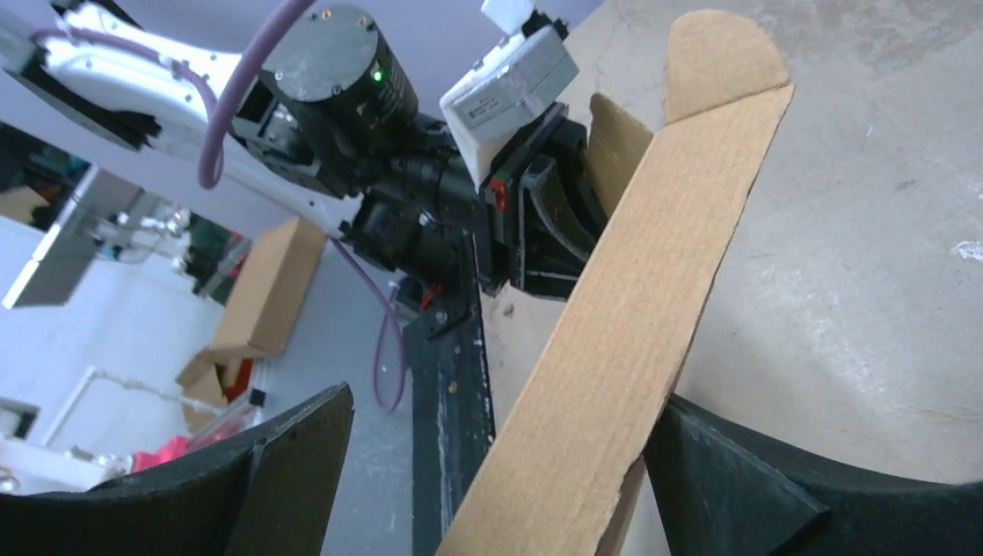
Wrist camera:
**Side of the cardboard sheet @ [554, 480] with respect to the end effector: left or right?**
right

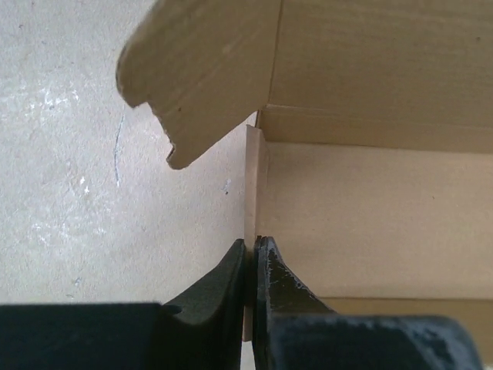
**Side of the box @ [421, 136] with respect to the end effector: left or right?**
right

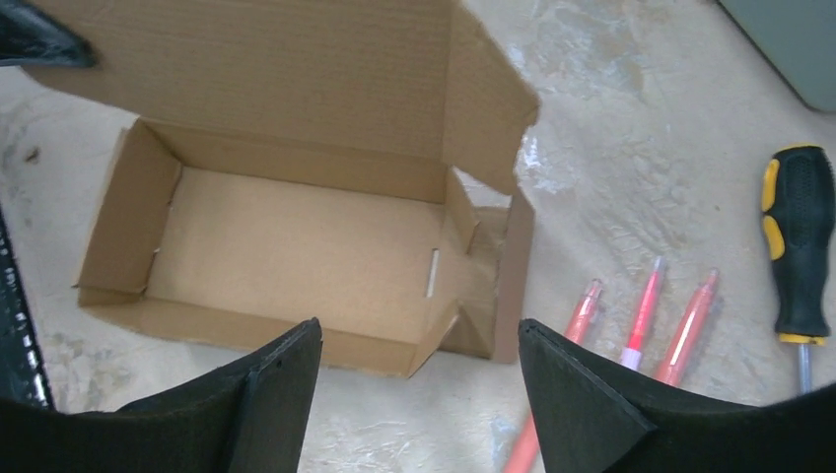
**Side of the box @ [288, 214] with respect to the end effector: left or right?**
left

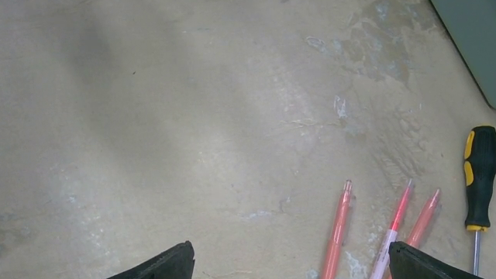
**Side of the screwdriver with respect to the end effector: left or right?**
right

